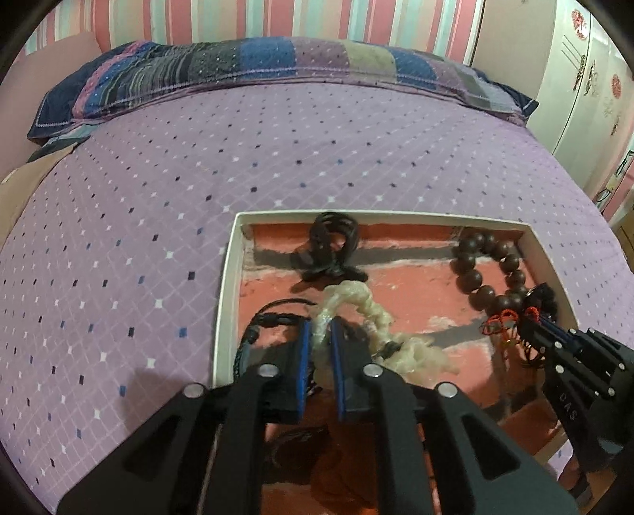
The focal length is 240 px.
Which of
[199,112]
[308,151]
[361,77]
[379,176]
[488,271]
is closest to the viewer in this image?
[488,271]

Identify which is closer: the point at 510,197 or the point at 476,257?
the point at 476,257

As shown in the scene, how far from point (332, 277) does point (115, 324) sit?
0.622 feet

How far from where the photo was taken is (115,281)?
6.83 inches

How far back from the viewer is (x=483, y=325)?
0.569ft

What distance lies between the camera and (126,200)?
24.1 centimetres

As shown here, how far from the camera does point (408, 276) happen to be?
0.198 metres

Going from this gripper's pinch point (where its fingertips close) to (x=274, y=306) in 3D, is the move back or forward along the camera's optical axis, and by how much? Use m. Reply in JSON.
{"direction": "forward", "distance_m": 0.043}

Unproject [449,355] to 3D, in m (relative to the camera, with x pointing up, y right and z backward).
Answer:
(-0.073, 0.101, -0.157)

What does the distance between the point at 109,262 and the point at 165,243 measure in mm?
73

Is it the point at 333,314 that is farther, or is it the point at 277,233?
the point at 277,233

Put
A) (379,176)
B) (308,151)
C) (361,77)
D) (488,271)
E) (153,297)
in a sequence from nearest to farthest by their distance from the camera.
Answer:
(153,297), (488,271), (379,176), (308,151), (361,77)

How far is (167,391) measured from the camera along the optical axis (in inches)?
5.05

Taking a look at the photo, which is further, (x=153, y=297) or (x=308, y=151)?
(x=308, y=151)

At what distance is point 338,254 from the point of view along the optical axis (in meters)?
0.169

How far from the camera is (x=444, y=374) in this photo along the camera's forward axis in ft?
0.484

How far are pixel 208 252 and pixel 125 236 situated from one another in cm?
11.6

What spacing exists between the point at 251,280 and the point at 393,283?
0.114 m

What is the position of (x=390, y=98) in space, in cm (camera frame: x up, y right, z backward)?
(44.7, 20.3, -54.6)

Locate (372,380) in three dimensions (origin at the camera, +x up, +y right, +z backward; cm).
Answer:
(-3.9, 1.8, -7.1)

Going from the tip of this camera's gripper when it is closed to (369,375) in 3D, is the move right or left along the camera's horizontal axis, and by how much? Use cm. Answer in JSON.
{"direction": "right", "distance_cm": 1.7}

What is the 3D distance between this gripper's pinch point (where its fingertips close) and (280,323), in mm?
44

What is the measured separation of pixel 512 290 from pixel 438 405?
8.07 inches

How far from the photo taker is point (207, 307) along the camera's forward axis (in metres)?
0.171

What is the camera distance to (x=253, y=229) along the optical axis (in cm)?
19.3

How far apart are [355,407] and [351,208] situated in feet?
0.666

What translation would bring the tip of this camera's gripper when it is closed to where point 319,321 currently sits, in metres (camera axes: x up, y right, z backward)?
(0.001, 0.001, -0.002)
